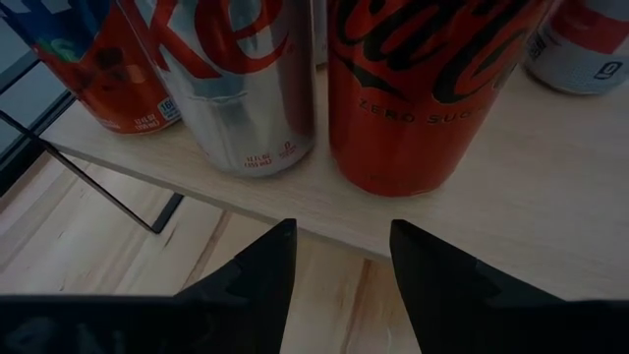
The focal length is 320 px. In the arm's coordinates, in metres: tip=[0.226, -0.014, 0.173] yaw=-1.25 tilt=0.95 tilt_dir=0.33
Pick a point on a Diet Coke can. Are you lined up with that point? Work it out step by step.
Diet Coke can: at (228, 47)
Going straight down, the gripper lands at: (330, 329)
Gap right in the picture: about -0.039 m
Gap up in the picture: about 0.045 m
Picture right, in the arm's axes = (cos(yaw), sin(yaw)) = (cos(-1.25), sin(-1.25)) = (0.315, -0.949)
Picture up, in the arm's axes = (-sin(yaw), cos(yaw)) = (0.949, 0.315)
Move = gap right * picture right + gap up * picture up = -0.039 * (0.315, -0.949) + 0.045 * (0.949, 0.315) = (0.030, 0.051) m
Target = tip + move = (0.226, -0.014) + (0.030, 0.051) = (0.256, 0.037) m
Length of the move = sqrt(0.030^2 + 0.051^2) = 0.059 m
Lined up (within 0.02 m)? 0.059 >= 0.02, so no
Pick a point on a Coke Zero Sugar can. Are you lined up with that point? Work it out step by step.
Coke Zero Sugar can: at (425, 53)
Going straight down, the gripper lands at: (330, 329)
Gap right in the picture: about 0.017 m
Gap up in the picture: about 0.027 m
Picture right, in the arm's axes = (cos(yaw), sin(yaw)) = (cos(-1.25), sin(-1.25)) = (0.315, -0.949)
Picture up, in the arm's axes = (-sin(yaw), cos(yaw)) = (0.949, 0.315)
Move = gap right * picture right + gap up * picture up = 0.017 * (0.315, -0.949) + 0.027 * (0.949, 0.315) = (0.031, -0.008) m
Target = tip + move = (0.226, -0.014) + (0.031, -0.008) = (0.257, -0.022) m
Length of the move = sqrt(0.031^2 + (-0.008)^2) = 0.032 m
Lined up (within 0.02 m)? 0.032 >= 0.02, so no
